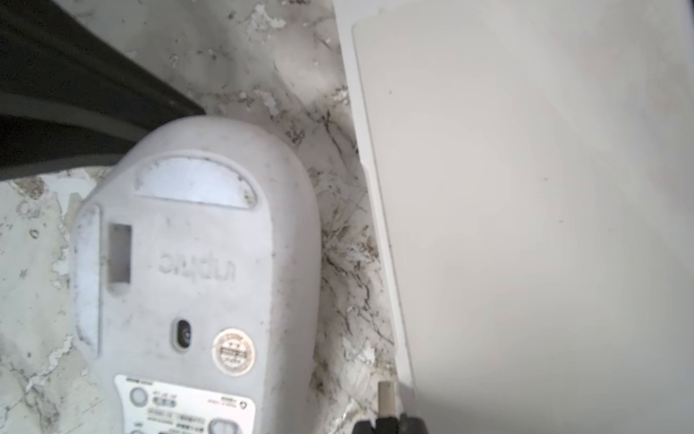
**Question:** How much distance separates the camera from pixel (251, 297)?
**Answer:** 8.6 centimetres

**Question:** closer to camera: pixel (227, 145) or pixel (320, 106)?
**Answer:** pixel (227, 145)

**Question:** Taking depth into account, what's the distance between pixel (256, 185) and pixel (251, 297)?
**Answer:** 2.5 centimetres

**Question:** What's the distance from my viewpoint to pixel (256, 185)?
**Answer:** 8.7 centimetres

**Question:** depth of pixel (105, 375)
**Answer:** 9.8 centimetres

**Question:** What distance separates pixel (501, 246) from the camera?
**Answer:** 9.6 centimetres

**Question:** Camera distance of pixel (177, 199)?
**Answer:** 9.2 centimetres

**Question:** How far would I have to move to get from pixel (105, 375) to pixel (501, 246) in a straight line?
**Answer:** 11.3 centimetres

